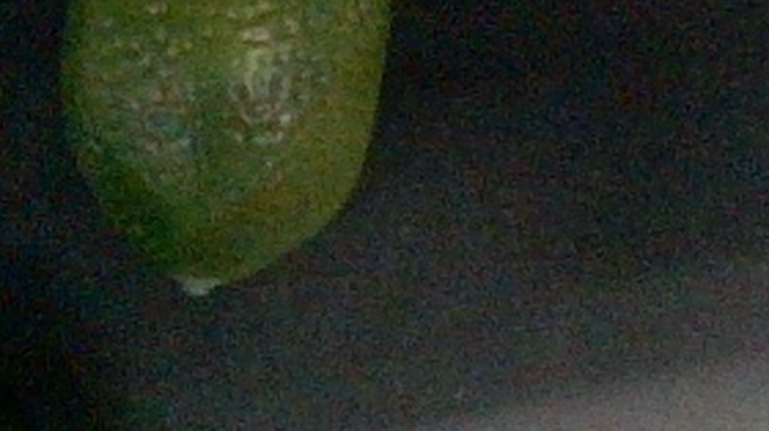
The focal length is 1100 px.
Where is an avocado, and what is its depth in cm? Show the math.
Location: (223, 28)
Endpoints: (68, 19), (383, 64)
Apparent size = sqrt((383 - 68)^2 + (64 - 19)^2) = 318 px
Actual size: about 4.9 cm
Distance from the camera = focal length * actual size / apparent size = 1100 * 4.9 / 318 = 16.9 cm
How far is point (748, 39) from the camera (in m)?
0.205
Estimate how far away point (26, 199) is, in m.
0.205
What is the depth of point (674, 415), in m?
0.197
